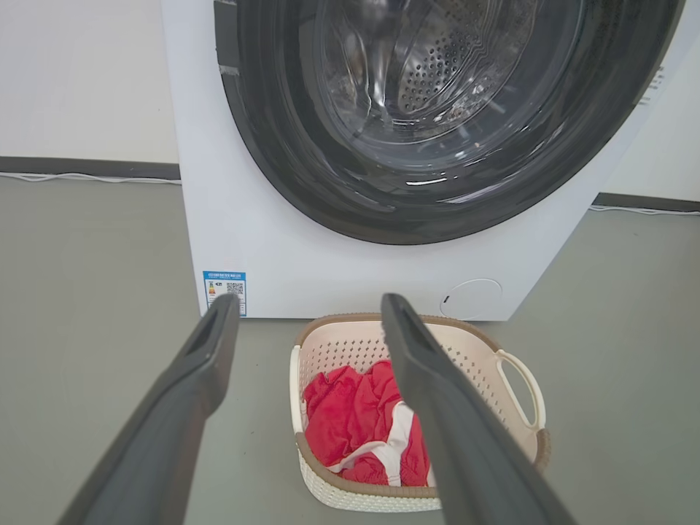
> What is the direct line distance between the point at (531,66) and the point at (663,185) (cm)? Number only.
106.0
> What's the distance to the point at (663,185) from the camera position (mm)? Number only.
1164
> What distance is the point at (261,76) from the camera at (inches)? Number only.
14.2
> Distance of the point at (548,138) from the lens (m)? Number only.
0.462
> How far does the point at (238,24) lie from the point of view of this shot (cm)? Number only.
32.1
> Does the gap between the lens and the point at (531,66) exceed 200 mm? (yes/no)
Yes.
